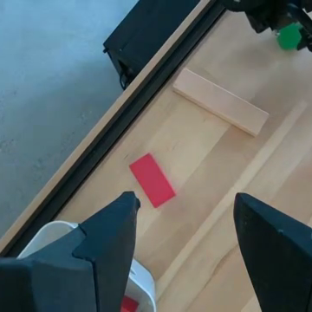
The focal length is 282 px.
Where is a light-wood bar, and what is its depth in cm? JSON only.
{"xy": [221, 102], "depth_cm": 34.8}
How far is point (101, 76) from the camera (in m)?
1.231
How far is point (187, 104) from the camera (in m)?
0.361
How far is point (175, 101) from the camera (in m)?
0.363
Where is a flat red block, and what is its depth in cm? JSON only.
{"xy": [152, 180], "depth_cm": 33.8}
